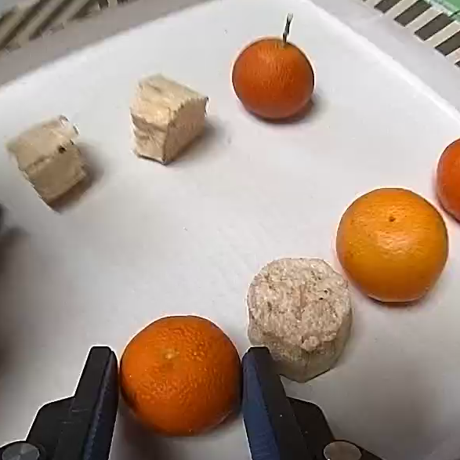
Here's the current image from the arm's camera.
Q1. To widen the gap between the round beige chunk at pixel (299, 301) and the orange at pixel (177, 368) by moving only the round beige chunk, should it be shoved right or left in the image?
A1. right

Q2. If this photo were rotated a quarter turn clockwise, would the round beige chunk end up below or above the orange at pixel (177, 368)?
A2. below

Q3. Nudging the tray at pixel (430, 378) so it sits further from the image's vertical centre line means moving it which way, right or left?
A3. right

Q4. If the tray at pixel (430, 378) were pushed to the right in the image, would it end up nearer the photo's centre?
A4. no

